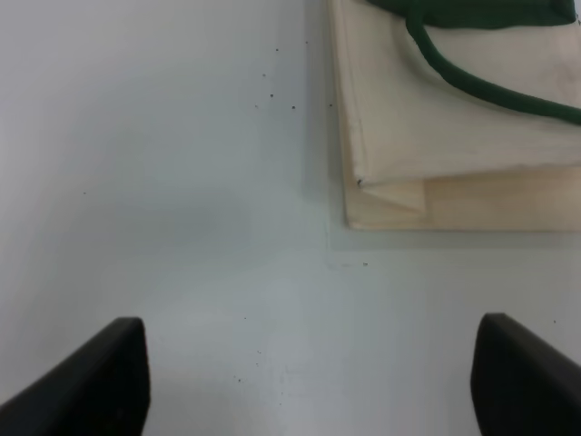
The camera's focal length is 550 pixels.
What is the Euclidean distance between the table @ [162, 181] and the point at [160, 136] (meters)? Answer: 0.046 m.
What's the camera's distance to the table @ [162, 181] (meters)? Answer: 0.440 m.
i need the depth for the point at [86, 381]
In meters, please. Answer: 0.093 m.
